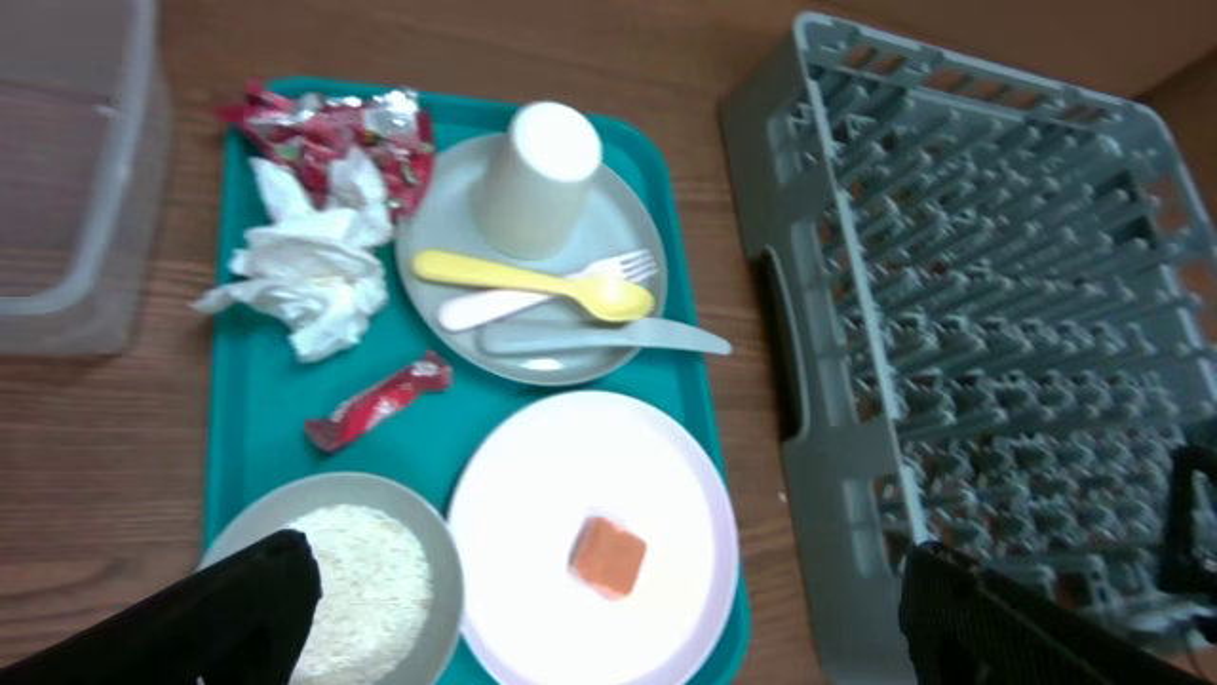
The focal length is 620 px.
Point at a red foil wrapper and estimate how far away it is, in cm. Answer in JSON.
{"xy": [424, 377], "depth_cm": 36.6}
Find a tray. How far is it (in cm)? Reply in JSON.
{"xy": [272, 392], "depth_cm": 34.5}
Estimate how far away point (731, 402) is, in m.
0.46
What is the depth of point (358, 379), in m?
0.36
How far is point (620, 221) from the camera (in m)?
0.46
